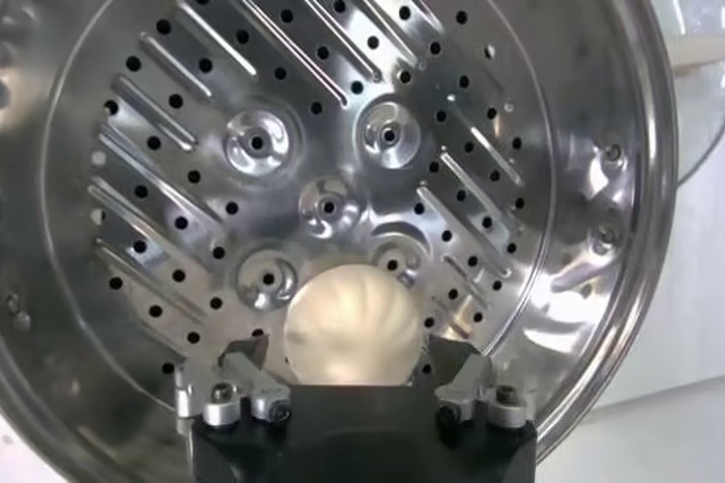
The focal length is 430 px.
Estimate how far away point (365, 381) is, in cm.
23.0
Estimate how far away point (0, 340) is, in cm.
15.5
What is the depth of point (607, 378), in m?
0.21
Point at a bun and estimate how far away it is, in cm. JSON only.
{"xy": [350, 327], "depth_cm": 21.5}
